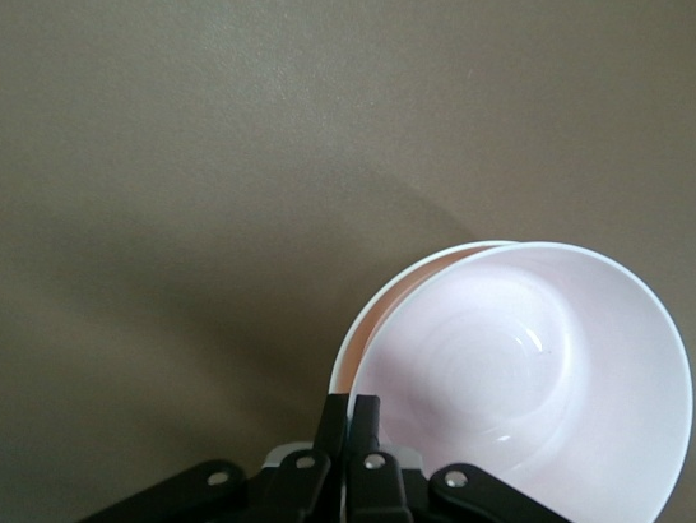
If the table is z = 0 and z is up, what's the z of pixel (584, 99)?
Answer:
0.0 centimetres
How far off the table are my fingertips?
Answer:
5.1 centimetres
